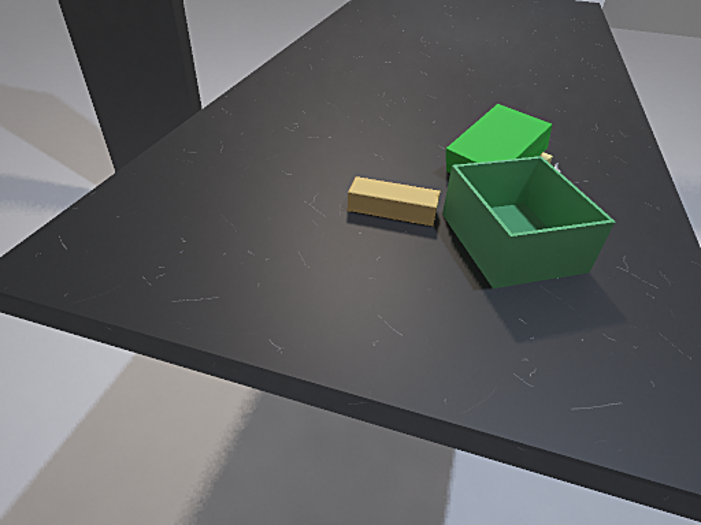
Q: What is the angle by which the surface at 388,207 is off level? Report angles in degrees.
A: 89
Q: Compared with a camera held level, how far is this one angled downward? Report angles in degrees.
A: 41
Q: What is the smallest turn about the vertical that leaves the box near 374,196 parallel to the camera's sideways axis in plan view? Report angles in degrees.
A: 15
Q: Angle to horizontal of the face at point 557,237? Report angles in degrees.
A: 89
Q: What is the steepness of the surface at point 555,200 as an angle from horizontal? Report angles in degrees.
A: 90
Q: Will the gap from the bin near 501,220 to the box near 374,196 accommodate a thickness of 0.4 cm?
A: Yep.
